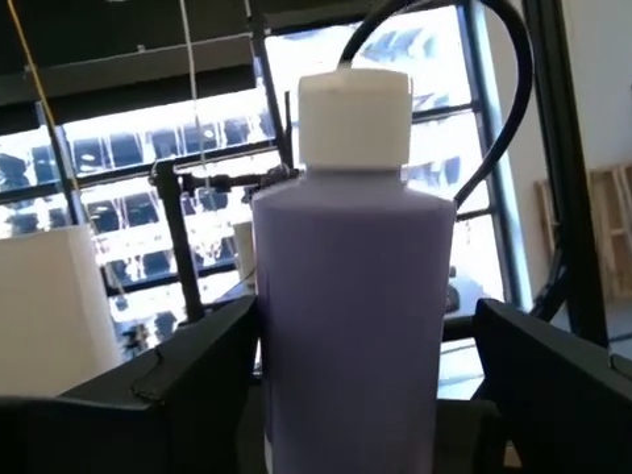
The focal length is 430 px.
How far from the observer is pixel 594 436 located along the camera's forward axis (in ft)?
0.207

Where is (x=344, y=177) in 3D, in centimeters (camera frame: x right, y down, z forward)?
(0.6, -1.3, 9.1)

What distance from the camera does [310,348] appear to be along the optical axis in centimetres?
9.3

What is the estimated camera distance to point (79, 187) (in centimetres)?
307.3

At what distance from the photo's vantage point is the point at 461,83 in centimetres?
321.8

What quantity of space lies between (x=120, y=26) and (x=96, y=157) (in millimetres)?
888

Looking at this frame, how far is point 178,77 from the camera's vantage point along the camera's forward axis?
2.906 meters

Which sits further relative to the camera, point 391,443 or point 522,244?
point 522,244

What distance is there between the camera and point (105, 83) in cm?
285.9

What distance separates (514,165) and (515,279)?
892 mm

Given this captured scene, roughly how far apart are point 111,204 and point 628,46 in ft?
12.483

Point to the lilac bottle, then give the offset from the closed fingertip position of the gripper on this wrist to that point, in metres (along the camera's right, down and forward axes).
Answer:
(356, 278), offset (-0.005, -0.012, -0.023)

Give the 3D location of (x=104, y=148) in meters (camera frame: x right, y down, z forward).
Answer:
(-1.491, -0.627, 3.036)

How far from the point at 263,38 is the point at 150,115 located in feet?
3.150

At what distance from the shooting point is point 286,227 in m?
0.089

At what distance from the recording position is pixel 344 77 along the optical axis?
3.45 inches

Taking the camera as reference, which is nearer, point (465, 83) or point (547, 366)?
point (547, 366)

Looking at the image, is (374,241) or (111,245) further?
(111,245)
